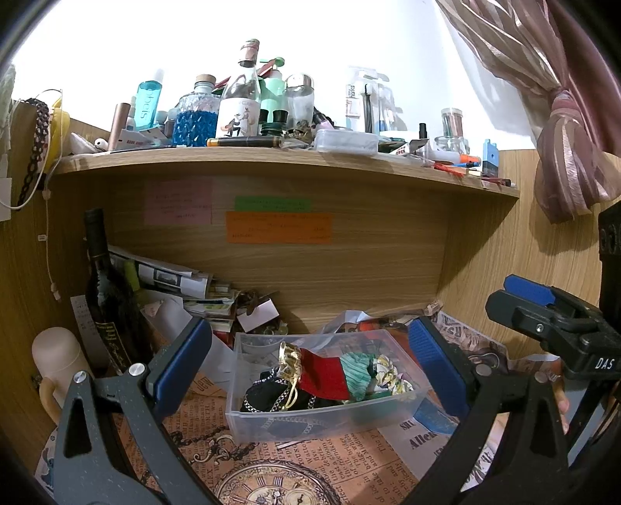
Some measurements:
Could you estimate how far the shelf at (272, 159) is from the camera? I need it in m. Roughly is fine.
The camera is 0.22 meters from the shelf at (272, 159).
In terms of depth, which comes first from the camera: point (367, 259) or the green scrunchie?
The green scrunchie.
Work out how far the red cloth is from the camera's viewpoint. I need it in m. Roughly is fine.
0.27 meters.
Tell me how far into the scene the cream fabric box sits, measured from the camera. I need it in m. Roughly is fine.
No cream fabric box in view, so I can't say.
Work out how far the floral scrunchie at (390, 377) is from point (257, 230). I need it in m. Roughly is fine.
Somewhere around 0.34 meters.
